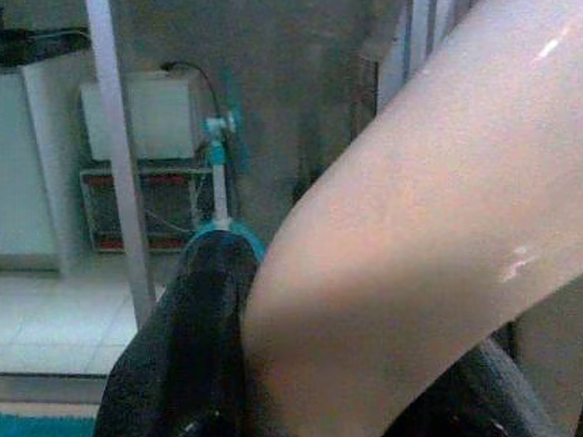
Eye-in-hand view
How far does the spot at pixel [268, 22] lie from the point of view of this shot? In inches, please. 33.5
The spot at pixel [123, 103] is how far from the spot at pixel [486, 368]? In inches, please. 33.0
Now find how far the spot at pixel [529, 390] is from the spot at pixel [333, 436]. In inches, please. 0.9
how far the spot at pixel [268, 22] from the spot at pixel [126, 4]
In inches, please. 9.1
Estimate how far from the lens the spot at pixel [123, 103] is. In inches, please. 32.6
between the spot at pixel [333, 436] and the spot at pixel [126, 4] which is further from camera spot at pixel [126, 4]
